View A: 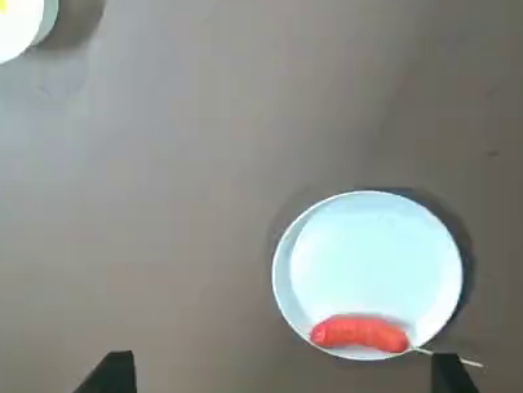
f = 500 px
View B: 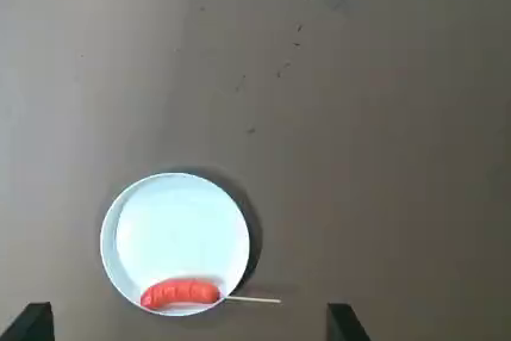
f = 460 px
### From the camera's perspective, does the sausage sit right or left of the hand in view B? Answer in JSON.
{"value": "left"}

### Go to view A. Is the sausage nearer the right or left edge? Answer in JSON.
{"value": "right"}

